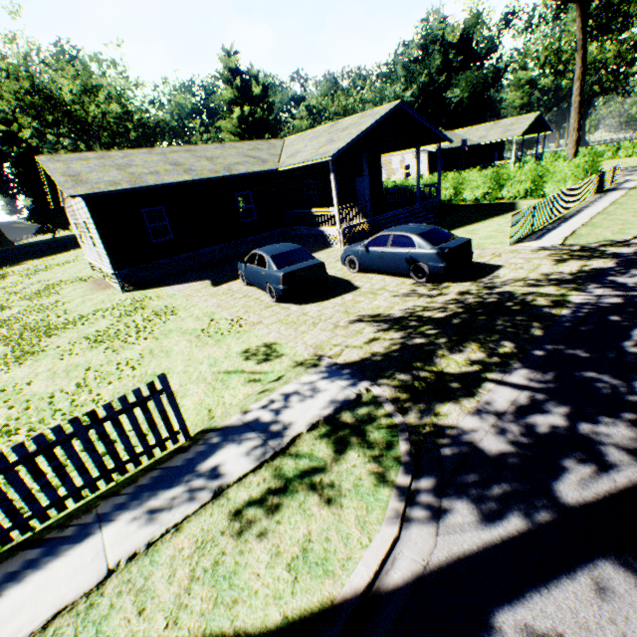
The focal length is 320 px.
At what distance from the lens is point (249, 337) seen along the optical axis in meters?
8.69

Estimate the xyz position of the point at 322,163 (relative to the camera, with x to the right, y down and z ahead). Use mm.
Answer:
(301, -10417, 21438)

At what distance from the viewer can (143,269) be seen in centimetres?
1580

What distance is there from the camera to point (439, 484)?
12.9 feet

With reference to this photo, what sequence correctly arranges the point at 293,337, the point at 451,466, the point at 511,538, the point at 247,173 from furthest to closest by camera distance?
1. the point at 247,173
2. the point at 293,337
3. the point at 451,466
4. the point at 511,538

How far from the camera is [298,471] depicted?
171 inches

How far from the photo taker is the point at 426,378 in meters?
5.83

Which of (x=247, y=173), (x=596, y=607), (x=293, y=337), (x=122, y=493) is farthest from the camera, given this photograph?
(x=247, y=173)

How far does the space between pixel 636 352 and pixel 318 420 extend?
18.8 ft

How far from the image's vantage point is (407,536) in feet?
11.3

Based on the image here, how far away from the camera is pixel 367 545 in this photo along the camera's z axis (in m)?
3.34

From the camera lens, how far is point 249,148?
2119cm

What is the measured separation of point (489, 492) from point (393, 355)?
3201mm

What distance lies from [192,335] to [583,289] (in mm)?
10724

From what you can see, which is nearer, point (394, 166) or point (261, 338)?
point (261, 338)

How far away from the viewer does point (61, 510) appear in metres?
4.32

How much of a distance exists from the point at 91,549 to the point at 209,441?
1.81 m

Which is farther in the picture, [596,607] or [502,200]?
[502,200]

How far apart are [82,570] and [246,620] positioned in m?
2.08

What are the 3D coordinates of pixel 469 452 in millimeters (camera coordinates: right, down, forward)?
(2032, 1804, 4293)

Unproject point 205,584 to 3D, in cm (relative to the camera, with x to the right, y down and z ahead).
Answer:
(-115, 271, 324)

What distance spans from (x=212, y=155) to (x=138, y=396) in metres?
18.3

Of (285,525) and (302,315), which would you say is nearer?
(285,525)
